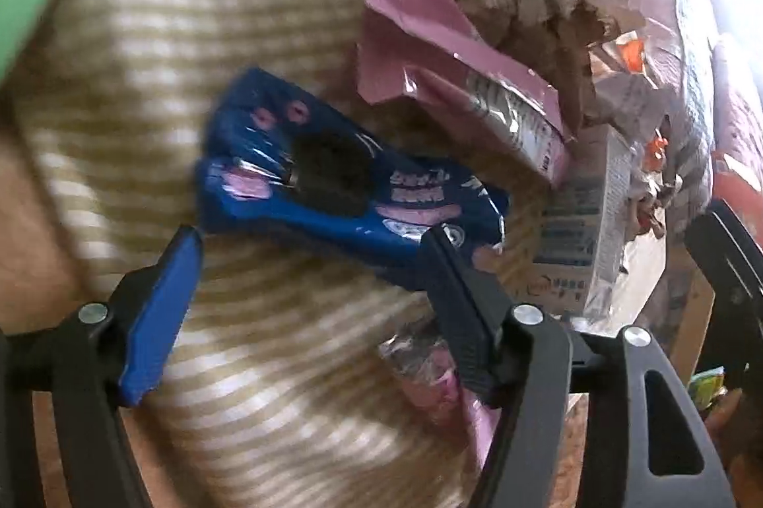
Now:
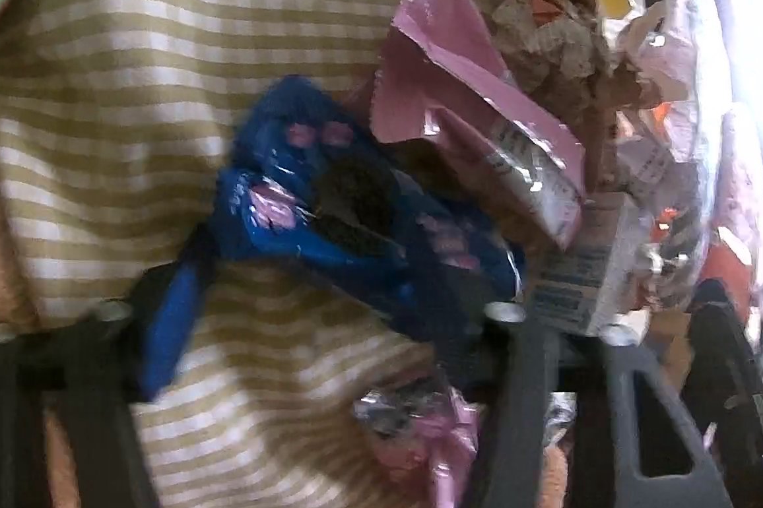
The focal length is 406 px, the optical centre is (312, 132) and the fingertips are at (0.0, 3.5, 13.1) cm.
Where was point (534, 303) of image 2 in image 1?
[541, 240]
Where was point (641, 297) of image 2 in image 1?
[644, 220]
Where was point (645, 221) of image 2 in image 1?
[634, 149]
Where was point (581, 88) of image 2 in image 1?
[544, 33]
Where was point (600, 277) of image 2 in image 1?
[598, 204]
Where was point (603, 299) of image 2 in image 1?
[605, 224]
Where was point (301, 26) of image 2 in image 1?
[286, 16]
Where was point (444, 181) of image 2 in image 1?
[428, 129]
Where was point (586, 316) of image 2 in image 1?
[591, 242]
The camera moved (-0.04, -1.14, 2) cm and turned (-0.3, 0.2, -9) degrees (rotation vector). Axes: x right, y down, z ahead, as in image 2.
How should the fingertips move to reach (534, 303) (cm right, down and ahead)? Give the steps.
In image 1: (541, 240)
Lens distortion: too large to triangulate
Estimated depth: about 18.5 cm
Right of the camera: about 12.3 cm
Down from the camera: about 9.4 cm
From the fingertips = (right, down, depth) - fingertips = (12.3, 9.4, 18.5) - (0.0, 3.5, 13.1) = (12.3, 5.9, 5.4) cm
Between the fingers? no
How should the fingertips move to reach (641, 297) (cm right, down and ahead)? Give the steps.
In image 1: (644, 220)
Lens distortion: too large to triangulate
Estimated depth: about 17.2 cm
Right of the camera: about 20.3 cm
Down from the camera: about 10.1 cm
From the fingertips = (right, down, depth) - fingertips = (20.3, 10.1, 17.2) - (0.0, 3.5, 13.1) = (20.3, 6.6, 4.1) cm
Between the fingers? no
